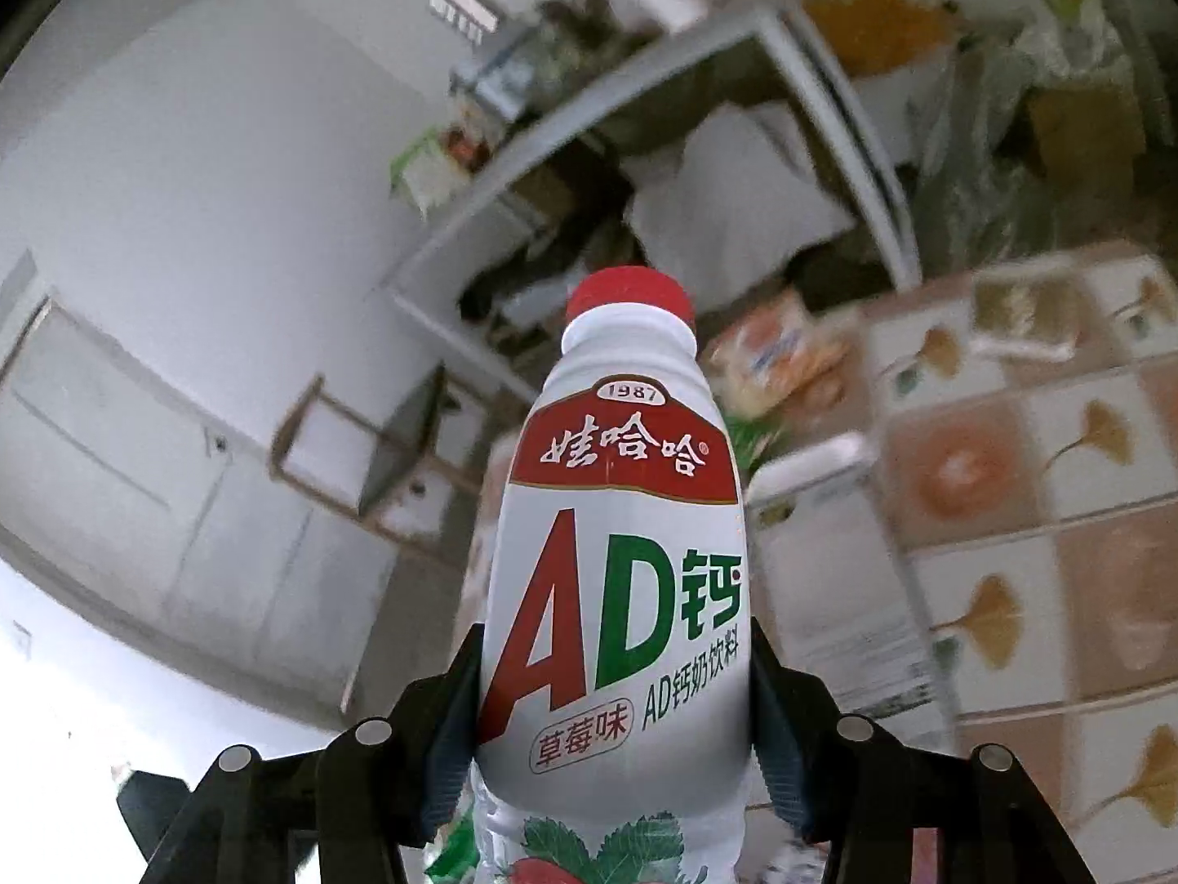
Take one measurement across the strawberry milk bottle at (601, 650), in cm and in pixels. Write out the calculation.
Real size: about 5.2 cm
Edges: (483, 645), (747, 658)
Size in pixels = sqrt((747 - 483)^2 + (658 - 645)^2) = 264 px
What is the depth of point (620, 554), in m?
0.090
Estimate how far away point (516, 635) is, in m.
0.091
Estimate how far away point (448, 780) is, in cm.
7.4
